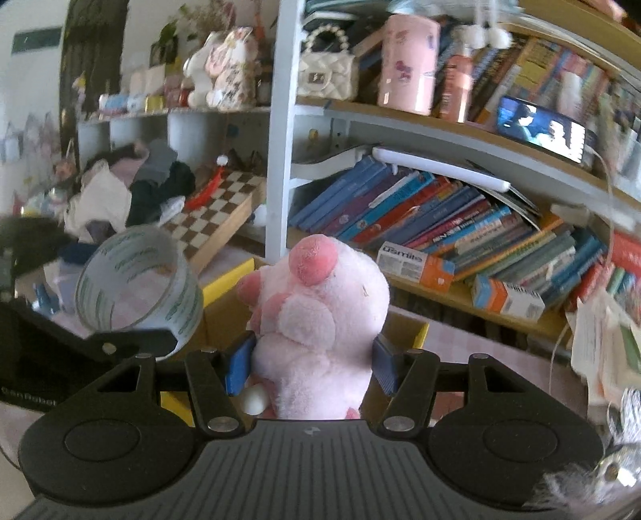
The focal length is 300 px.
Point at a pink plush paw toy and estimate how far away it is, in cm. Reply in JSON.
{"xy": [319, 306], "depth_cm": 11.5}
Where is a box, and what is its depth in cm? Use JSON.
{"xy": [415, 266], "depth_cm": 51.2}
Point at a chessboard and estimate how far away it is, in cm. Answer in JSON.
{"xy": [201, 232], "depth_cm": 53.6}
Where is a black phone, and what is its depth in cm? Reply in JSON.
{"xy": [524, 121], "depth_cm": 32.6}
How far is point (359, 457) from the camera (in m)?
0.05
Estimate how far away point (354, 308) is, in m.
0.12
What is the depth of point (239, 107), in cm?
53.4
